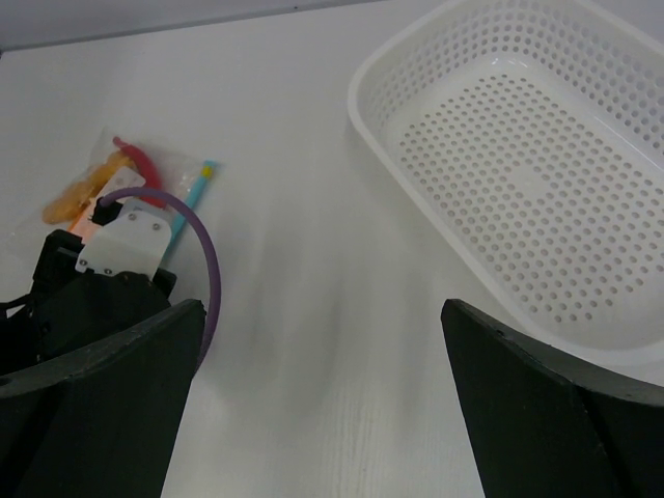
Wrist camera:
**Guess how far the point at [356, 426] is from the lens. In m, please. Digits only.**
0.364

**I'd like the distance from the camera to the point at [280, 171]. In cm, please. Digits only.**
48.7

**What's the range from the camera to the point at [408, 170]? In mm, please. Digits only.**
441

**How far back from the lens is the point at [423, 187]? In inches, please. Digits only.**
16.9

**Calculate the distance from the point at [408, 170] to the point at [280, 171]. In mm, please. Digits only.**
152

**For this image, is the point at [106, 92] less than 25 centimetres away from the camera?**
No.

